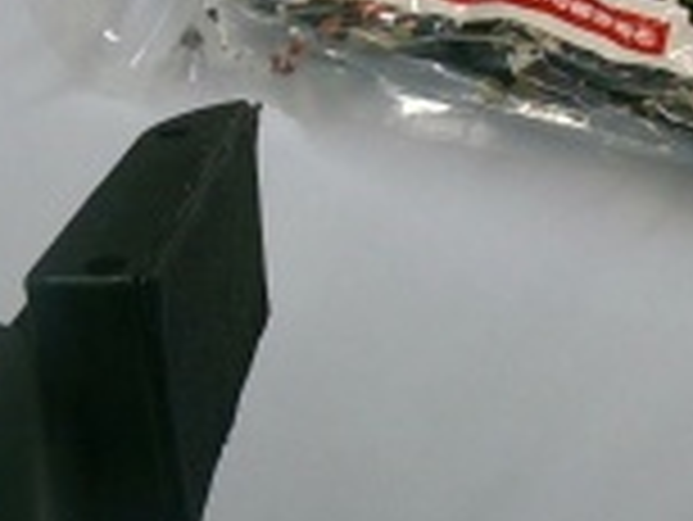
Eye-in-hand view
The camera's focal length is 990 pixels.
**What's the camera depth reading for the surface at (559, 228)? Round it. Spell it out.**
twenty-three centimetres

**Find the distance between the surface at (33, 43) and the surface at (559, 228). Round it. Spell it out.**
fourteen centimetres

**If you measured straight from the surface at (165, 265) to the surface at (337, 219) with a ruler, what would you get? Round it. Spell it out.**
fifteen centimetres

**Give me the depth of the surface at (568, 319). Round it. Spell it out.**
twenty-one centimetres

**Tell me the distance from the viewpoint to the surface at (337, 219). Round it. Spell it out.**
twenty-three centimetres

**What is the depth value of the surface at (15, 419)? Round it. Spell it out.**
seven centimetres

